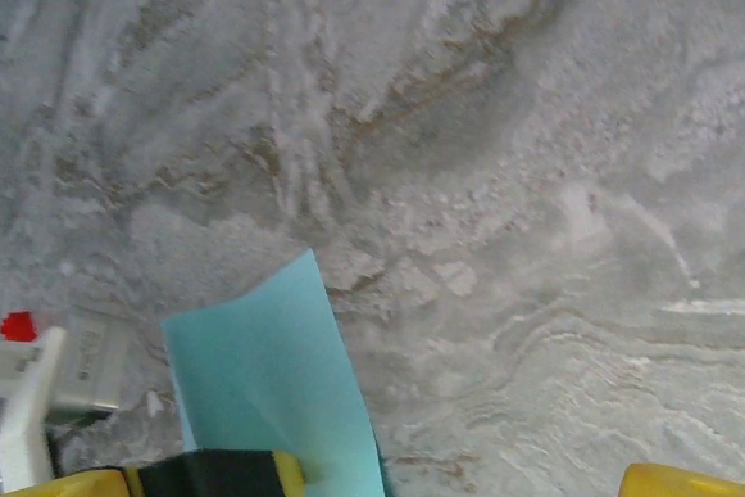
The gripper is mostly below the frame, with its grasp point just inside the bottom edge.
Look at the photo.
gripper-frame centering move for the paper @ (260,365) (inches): 2.2 to the left and 2.6 down
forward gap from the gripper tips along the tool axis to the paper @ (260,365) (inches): 5.9
